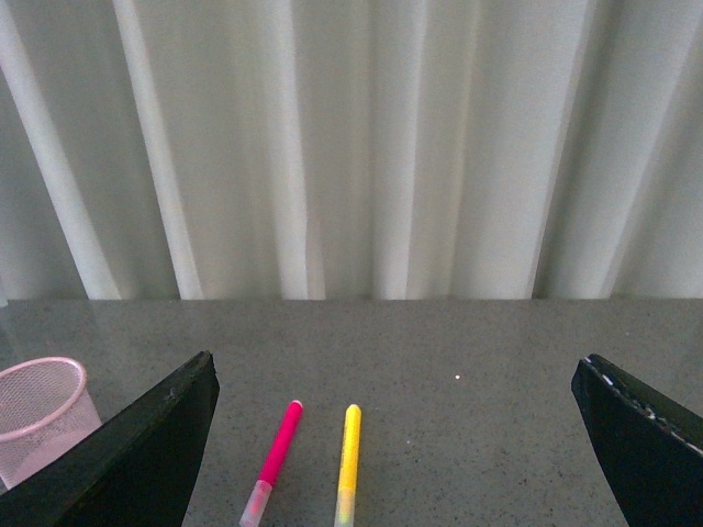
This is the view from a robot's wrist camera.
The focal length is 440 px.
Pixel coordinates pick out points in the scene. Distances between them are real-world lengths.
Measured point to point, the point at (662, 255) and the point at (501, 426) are four hundred millimetres apart.
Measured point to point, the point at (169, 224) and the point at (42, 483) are five hundred sixty-five millimetres apart.
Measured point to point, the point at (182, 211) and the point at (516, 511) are four hundred ninety-nine millimetres apart.
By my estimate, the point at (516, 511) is three hundred sixty-one millimetres from the camera.
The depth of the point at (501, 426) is four hundred thirty-eight millimetres.
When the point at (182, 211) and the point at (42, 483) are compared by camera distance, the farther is the point at (182, 211).
